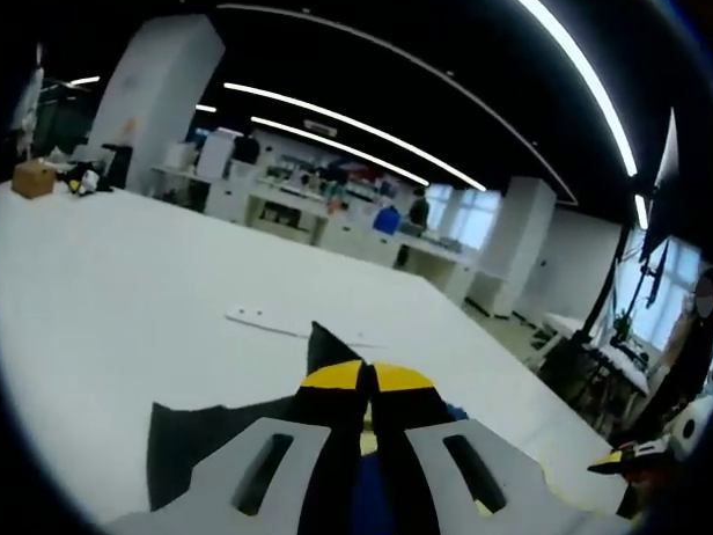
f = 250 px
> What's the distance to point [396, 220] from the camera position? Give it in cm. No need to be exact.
252
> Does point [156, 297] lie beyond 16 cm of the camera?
Yes.
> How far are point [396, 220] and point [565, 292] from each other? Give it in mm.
3282
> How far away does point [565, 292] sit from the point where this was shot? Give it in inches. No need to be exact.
119
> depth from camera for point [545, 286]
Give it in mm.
3431
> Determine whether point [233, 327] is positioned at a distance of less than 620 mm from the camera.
Yes.
